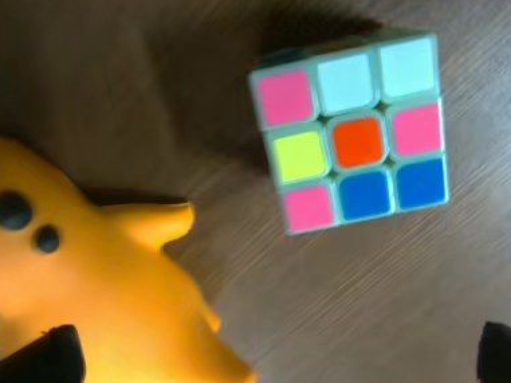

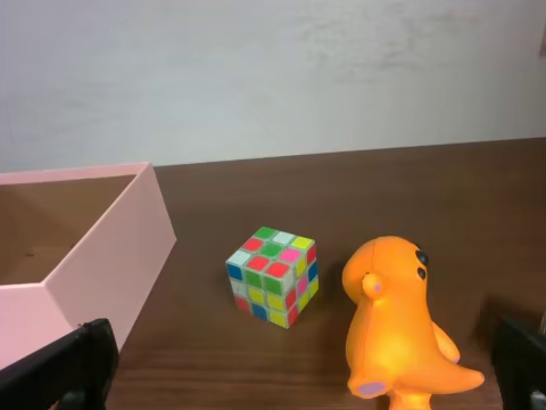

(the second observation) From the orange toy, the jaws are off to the left as seen in the photo.
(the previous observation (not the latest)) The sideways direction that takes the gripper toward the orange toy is left.
